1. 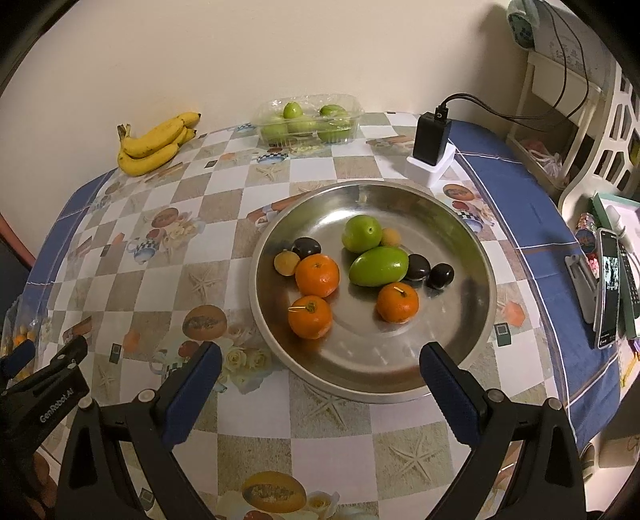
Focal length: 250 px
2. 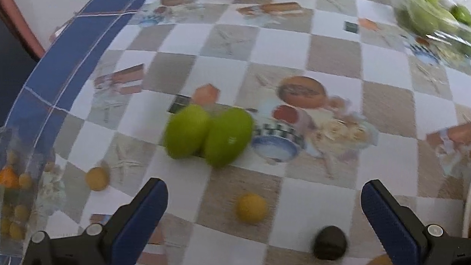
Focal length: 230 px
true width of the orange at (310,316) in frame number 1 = 3.7cm
